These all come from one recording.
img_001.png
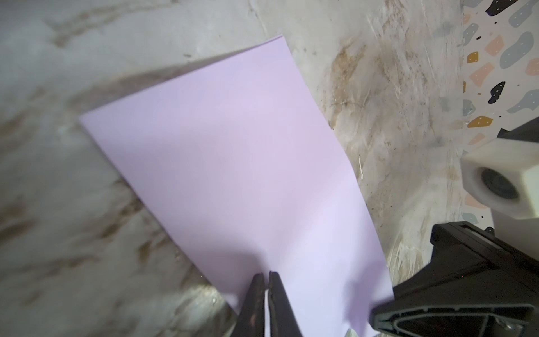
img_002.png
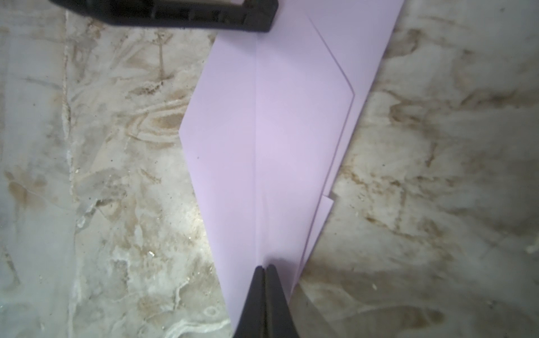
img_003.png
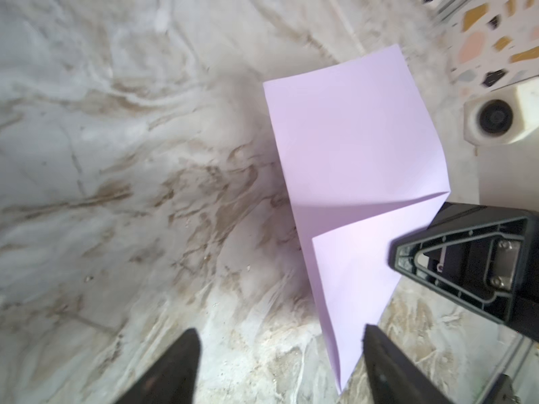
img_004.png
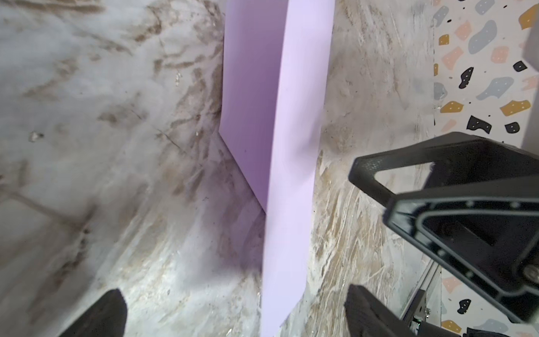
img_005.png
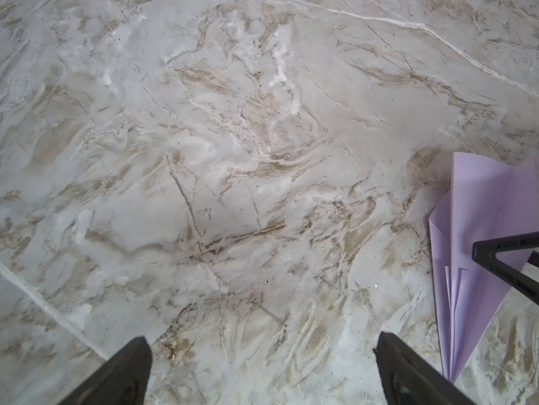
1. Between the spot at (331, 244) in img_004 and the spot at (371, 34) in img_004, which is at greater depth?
the spot at (371, 34) in img_004
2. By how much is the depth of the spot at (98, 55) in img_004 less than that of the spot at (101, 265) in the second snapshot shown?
35 mm
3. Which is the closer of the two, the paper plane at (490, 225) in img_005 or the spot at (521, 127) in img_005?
the paper plane at (490, 225) in img_005
